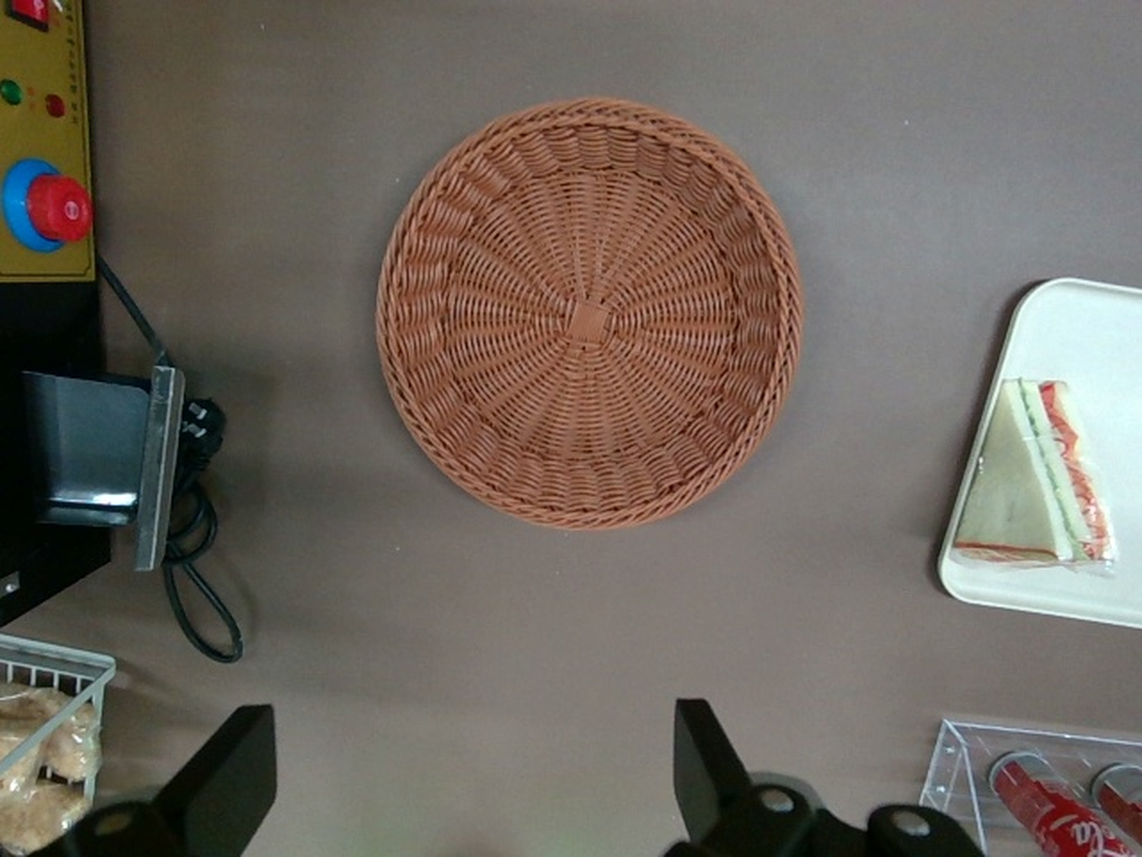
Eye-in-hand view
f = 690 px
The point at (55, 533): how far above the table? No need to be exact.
Its height is 6 centimetres.
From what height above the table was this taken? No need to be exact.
It's 54 centimetres up.
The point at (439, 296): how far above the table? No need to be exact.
It's 2 centimetres up.
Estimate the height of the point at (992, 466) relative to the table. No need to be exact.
Its height is 2 centimetres.
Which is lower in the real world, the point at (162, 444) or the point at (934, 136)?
The point at (934, 136) is lower.
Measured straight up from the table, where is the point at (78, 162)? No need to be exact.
Its height is 3 centimetres.
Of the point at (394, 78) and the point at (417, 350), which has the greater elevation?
It's the point at (417, 350).
